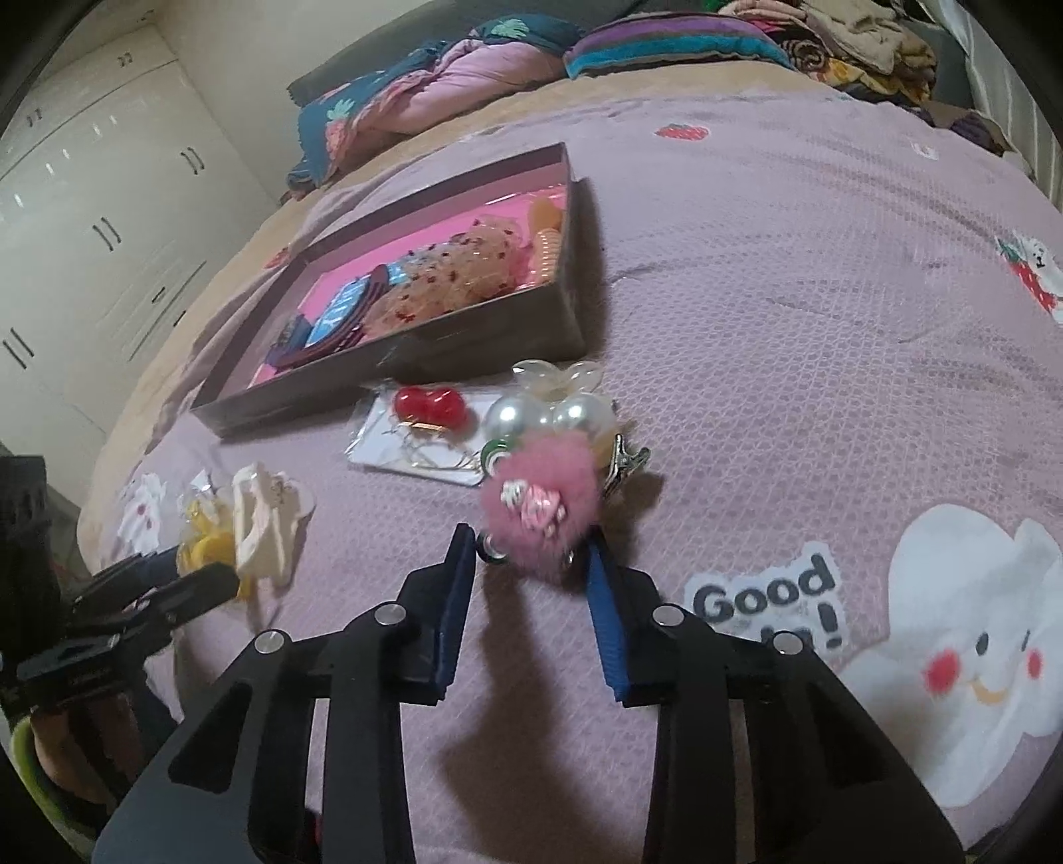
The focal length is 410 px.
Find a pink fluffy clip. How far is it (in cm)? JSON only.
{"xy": [540, 499], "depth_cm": 10.7}
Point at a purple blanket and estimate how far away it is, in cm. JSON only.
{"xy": [821, 340], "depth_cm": 13.0}
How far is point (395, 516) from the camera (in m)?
0.159
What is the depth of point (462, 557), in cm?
10.3
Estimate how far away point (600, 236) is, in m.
0.225
